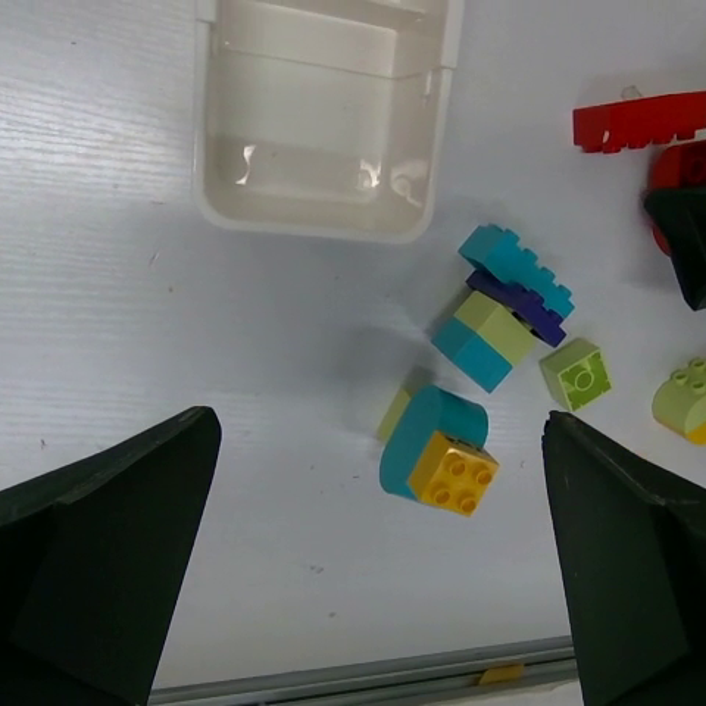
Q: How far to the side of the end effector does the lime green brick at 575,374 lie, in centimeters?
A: 11.5 cm right
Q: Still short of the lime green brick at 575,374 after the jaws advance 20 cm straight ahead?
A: no
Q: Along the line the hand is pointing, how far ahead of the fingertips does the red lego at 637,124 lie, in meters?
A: 0.200 m
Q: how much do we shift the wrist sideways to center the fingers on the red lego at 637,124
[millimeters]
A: 130 mm right
